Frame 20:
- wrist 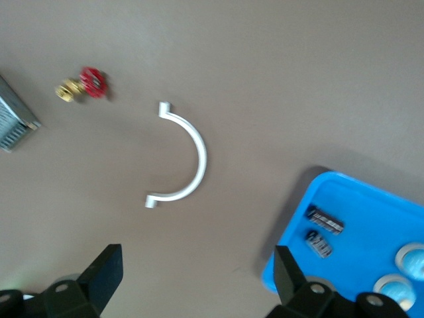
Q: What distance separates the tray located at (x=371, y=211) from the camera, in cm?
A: About 47.0 cm.
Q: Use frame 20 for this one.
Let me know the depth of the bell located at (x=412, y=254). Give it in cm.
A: About 46.4 cm.
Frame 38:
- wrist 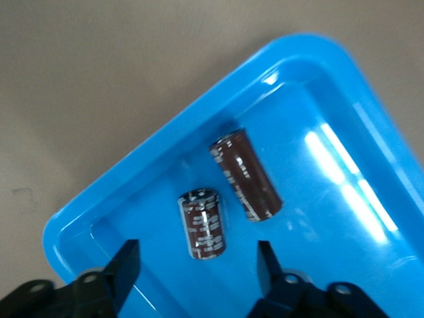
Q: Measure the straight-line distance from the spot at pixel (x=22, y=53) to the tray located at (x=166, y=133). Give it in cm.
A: About 14.0 cm.
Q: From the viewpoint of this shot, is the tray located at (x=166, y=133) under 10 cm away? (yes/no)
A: No.
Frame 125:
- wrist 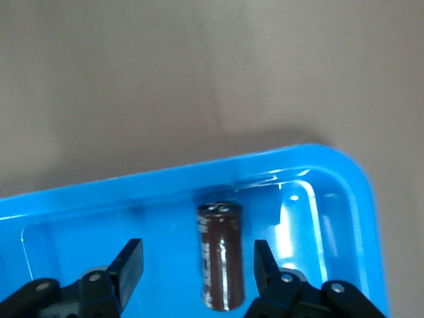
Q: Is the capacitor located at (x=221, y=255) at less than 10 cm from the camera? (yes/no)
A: No.
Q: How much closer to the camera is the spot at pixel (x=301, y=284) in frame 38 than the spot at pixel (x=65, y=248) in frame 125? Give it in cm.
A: 8.0 cm.
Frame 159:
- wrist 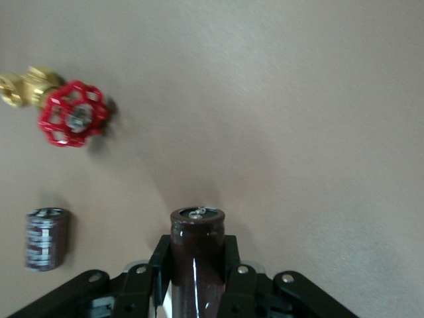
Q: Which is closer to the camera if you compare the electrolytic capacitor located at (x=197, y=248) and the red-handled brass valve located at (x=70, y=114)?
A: The electrolytic capacitor.
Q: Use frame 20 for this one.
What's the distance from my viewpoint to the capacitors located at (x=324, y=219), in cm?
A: About 45.3 cm.
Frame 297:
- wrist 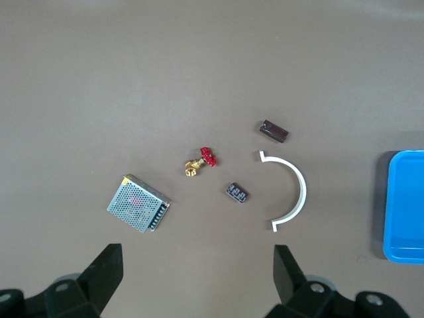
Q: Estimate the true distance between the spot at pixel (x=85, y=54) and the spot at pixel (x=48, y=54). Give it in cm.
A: About 9.8 cm.
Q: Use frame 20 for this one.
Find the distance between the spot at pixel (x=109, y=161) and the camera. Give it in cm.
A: About 49.5 cm.
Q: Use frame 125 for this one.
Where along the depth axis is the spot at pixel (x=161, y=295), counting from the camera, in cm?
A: About 18.4 cm.
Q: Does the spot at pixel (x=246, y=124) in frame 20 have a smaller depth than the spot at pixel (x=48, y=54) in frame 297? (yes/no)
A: Yes.
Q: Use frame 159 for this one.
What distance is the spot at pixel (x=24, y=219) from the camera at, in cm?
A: About 24.2 cm.
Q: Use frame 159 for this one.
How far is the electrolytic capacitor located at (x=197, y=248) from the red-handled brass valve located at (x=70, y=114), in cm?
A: About 12.5 cm.
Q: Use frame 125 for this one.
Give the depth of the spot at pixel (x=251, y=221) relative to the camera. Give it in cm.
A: About 17.4 cm.
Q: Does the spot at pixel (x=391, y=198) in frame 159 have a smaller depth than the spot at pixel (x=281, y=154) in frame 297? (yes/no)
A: Yes.
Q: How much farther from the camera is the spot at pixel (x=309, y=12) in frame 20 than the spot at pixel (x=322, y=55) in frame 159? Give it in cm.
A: 22.9 cm.
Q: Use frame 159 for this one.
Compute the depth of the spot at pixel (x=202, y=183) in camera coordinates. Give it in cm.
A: About 20.1 cm.
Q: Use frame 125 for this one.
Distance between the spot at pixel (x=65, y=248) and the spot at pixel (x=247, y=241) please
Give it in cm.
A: About 13.3 cm.
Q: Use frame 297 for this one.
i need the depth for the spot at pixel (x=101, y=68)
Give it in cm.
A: About 63.3 cm.
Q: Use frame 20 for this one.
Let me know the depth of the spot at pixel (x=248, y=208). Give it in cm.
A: About 49.4 cm.
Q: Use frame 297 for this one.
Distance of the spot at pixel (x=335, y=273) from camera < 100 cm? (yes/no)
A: Yes.
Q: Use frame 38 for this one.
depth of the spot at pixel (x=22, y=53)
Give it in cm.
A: About 19.8 cm.
